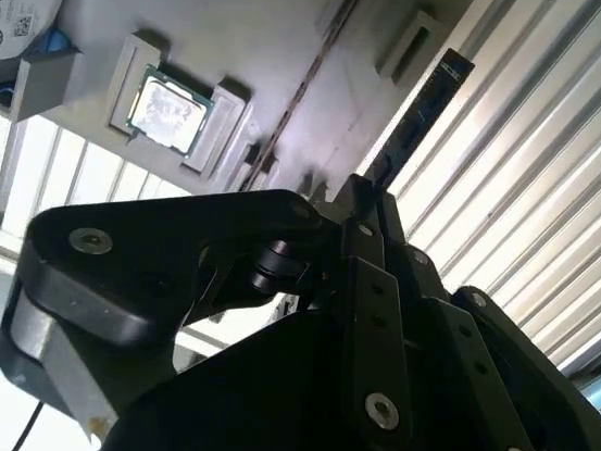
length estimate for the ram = 4.9 cm
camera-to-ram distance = 13.7 cm
